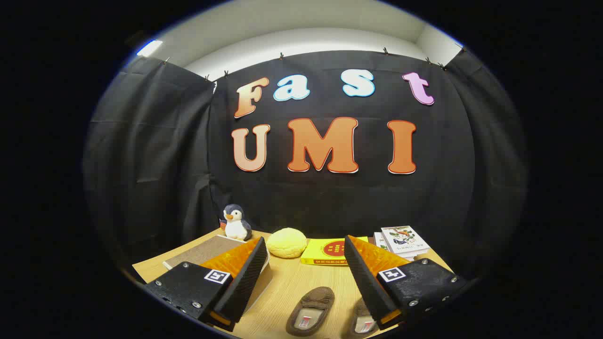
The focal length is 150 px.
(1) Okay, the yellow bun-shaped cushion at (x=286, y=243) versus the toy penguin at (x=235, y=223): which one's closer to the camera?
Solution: yellow bun-shaped cushion
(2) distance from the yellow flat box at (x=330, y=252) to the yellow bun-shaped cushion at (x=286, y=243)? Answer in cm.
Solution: 17.1
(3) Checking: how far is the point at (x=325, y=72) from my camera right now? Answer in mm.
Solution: 730
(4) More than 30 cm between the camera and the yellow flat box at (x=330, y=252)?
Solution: yep
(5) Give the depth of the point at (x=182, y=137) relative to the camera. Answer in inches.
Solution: 34.1
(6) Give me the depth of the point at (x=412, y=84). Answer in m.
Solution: 0.591
